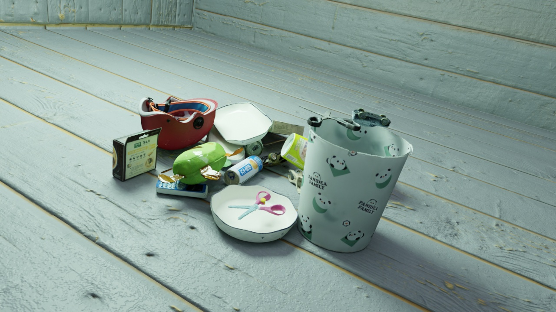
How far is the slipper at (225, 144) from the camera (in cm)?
125.1
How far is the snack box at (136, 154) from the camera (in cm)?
101.6
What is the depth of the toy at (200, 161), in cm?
100.9
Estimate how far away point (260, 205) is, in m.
0.886
